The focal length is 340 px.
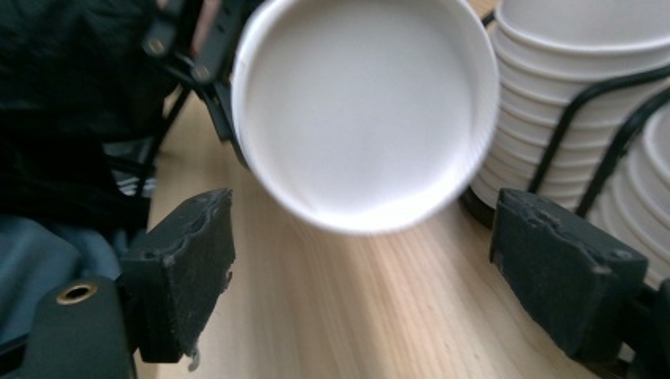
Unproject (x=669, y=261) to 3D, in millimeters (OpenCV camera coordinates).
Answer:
(129, 28, 132)

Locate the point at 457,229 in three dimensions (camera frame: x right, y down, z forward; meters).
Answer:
(0.094, 0.031, 0.263)

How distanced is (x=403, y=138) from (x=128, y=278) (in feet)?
0.361

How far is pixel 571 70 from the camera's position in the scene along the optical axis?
0.529 ft

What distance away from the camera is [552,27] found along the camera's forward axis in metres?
0.158

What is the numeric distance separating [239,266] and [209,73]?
0.535ft

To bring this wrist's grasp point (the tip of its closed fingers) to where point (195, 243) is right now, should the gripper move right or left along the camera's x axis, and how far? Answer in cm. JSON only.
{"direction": "left", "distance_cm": 3.8}

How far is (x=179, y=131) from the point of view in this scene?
410 millimetres

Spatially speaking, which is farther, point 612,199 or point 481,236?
point 481,236

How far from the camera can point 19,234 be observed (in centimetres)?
25.8

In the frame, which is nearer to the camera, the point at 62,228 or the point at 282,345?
the point at 282,345

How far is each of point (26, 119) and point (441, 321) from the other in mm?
363

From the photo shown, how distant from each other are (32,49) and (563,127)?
1.198 feet

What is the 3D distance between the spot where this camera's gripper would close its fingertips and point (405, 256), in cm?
15.6

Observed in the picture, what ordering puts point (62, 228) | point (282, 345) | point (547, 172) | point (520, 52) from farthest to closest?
point (62, 228)
point (282, 345)
point (547, 172)
point (520, 52)

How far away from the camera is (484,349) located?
20.7 cm

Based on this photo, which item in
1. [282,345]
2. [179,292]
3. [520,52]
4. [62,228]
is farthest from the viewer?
[62,228]

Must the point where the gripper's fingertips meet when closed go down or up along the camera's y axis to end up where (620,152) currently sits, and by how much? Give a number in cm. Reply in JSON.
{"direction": "up", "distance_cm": 2.3}

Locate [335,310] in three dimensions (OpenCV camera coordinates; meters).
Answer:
(0.001, 0.084, 0.238)

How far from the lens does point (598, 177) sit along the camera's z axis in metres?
0.164

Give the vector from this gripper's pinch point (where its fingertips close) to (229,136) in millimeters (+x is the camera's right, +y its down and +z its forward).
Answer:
(-60, -32, 55)

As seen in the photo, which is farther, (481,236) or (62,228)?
(62,228)

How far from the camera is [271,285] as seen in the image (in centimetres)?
25.9

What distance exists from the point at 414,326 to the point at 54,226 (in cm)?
31.4

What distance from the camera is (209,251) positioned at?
7.7cm

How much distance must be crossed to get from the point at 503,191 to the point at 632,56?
0.403 ft

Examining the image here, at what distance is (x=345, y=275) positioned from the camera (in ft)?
0.832
